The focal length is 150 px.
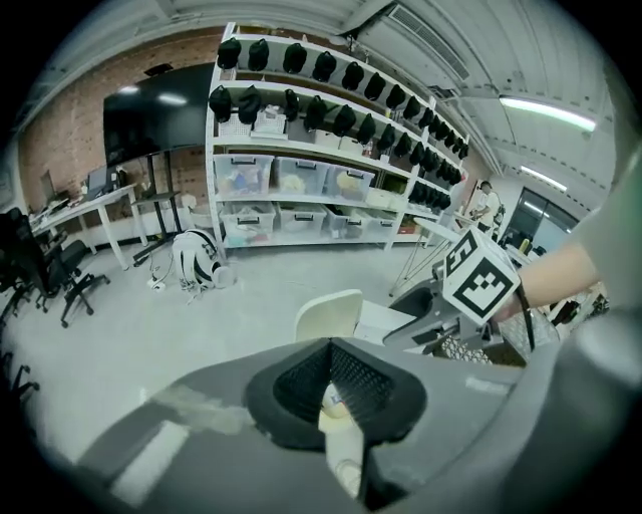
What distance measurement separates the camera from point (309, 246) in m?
1.744

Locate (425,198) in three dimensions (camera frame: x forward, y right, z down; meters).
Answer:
(1.664, 1.284, -0.837)

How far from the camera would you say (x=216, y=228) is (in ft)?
3.616

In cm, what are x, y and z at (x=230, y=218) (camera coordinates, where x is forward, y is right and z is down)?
(102.3, -73.6, -34.2)

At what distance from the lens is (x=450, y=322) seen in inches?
6.06

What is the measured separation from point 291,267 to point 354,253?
0.794 meters

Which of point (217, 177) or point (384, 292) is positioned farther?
point (384, 292)

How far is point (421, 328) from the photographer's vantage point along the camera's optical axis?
0.542 feet

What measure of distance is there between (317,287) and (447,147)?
235.9cm

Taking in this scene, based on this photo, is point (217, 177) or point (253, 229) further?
point (253, 229)

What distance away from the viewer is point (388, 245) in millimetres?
1967

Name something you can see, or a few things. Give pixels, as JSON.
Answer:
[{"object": "pale scrap", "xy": [334, 414]}]

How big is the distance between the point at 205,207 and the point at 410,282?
238.3 centimetres

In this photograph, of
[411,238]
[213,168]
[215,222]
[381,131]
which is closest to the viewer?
[213,168]

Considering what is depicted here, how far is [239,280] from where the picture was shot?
1.135 meters

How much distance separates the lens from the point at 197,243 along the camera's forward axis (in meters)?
0.832

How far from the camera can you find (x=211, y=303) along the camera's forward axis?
90.5 cm

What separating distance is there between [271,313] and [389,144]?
171.8 cm
